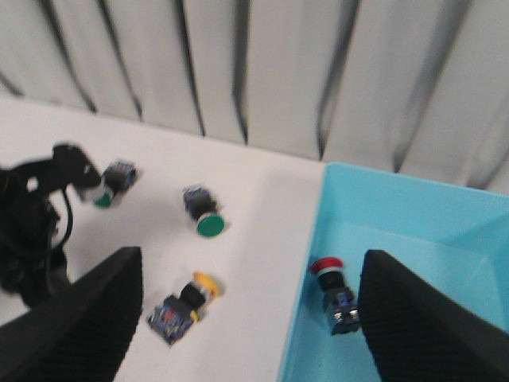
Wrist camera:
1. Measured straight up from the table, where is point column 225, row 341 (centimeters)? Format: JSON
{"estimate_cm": 0.0}
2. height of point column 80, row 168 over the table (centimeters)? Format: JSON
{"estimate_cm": 19.0}
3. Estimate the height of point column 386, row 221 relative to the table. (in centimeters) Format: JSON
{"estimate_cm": 2.9}
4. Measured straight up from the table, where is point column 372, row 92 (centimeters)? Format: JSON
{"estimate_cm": 15.8}
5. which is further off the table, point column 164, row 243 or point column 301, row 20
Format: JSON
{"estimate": "point column 301, row 20"}
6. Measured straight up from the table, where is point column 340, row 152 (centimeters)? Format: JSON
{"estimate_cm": 4.0}
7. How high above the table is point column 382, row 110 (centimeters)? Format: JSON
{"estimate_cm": 13.1}
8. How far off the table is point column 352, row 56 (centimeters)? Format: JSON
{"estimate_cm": 20.1}
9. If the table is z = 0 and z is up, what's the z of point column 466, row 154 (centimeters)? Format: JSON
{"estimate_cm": 8.9}
